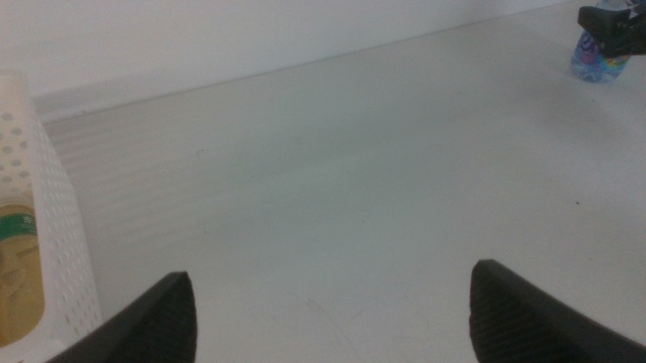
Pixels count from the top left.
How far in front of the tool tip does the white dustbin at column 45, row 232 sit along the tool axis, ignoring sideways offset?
0.164 m.
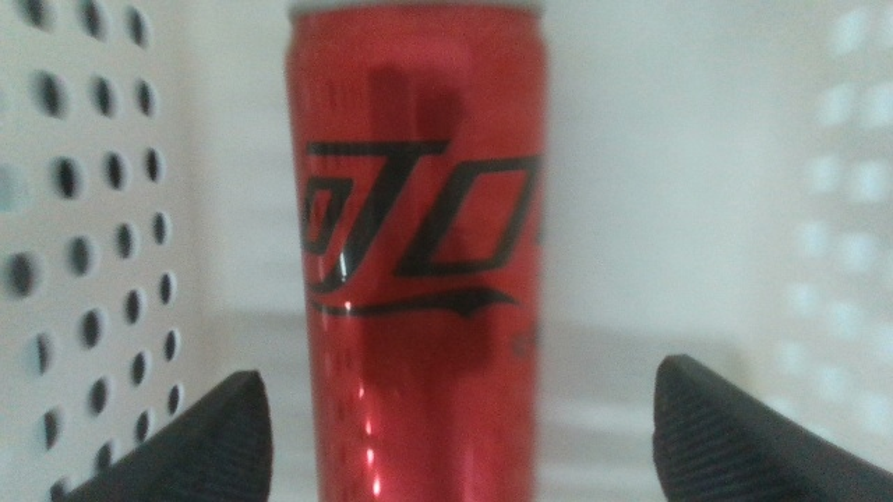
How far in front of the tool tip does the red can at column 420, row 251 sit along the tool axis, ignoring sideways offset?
0.030 m.
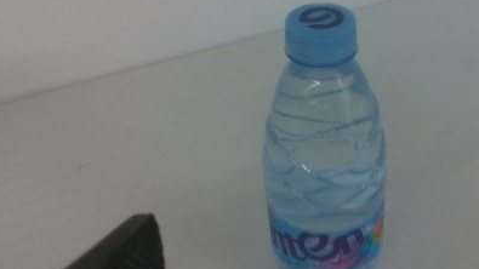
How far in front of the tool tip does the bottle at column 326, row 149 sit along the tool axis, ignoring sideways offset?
0.122 m.
